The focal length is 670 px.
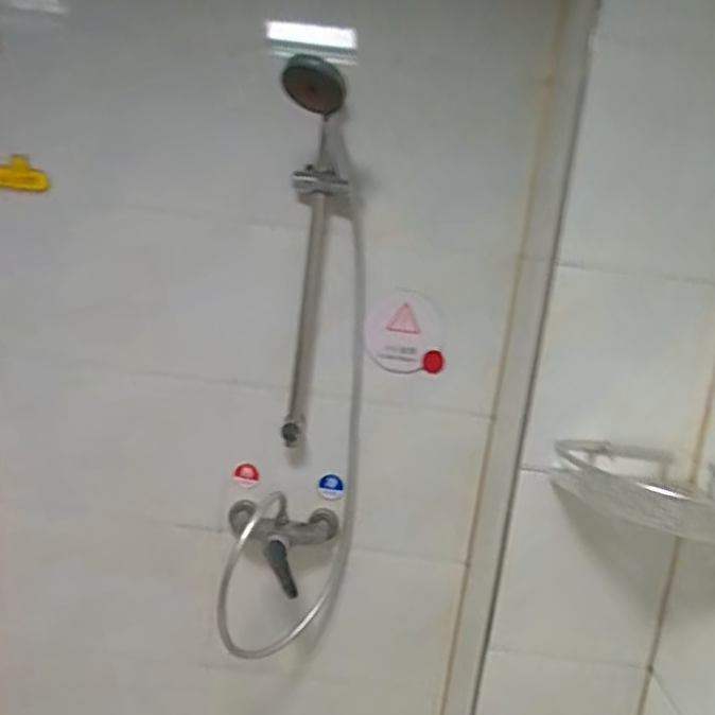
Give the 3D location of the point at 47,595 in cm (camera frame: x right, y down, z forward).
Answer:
(-62.4, 47.9, 135.3)

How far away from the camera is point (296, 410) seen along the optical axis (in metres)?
1.218

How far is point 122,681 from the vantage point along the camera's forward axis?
1.384 m

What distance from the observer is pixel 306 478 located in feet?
4.121

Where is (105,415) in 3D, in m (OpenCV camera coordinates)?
(-0.460, 0.106, 1.228)

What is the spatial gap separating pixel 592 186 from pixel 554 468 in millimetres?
398

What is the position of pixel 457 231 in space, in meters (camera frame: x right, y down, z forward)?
(0.177, -0.221, 1.185)

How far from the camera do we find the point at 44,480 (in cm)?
128.7

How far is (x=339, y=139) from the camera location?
3.518ft

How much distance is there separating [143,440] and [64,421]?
0.148 m

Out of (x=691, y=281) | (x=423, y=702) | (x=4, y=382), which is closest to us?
(x=691, y=281)

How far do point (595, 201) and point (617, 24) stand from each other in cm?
22.3

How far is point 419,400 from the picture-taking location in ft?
4.011

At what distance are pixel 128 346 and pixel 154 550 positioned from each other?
1.434ft

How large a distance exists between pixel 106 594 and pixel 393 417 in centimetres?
69.4

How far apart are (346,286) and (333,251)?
6.5 centimetres

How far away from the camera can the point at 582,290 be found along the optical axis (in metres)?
0.940

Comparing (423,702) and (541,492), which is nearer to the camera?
(541,492)

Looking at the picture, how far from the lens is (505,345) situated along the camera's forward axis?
3.831 ft

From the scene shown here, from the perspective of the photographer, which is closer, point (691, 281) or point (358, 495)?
point (691, 281)

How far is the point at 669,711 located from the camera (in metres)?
1.063

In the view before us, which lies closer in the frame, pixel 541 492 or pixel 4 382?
pixel 541 492

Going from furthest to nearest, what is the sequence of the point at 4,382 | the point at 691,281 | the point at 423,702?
the point at 423,702 → the point at 4,382 → the point at 691,281
